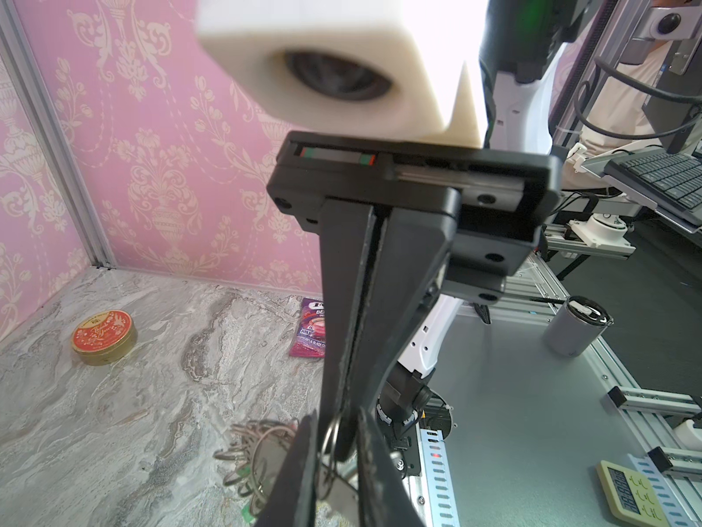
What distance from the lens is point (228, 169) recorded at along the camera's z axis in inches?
25.17

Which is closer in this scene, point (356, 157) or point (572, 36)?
point (356, 157)

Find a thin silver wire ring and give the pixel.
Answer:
[331, 440]

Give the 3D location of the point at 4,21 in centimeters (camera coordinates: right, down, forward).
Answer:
(-59.7, -38.9, 47.3)

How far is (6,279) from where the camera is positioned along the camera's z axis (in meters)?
0.56

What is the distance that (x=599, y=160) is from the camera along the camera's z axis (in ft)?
1.74

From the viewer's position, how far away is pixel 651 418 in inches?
24.37

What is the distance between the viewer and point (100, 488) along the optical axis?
1.343ft

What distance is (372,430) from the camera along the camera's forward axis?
0.08 metres

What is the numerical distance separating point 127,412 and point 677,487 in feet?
3.05

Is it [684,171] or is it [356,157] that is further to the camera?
[684,171]

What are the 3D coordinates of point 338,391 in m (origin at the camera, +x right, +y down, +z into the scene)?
(-0.004, 0.038, 0.096)

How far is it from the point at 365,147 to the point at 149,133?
0.69m

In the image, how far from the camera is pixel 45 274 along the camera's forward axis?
0.64m

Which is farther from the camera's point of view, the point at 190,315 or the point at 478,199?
the point at 190,315

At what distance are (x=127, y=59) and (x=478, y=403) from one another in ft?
2.97

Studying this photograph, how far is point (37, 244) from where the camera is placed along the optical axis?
0.61m

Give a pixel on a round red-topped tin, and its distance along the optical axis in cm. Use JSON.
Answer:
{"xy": [103, 337], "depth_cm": 54.1}

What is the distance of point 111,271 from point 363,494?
89.2cm
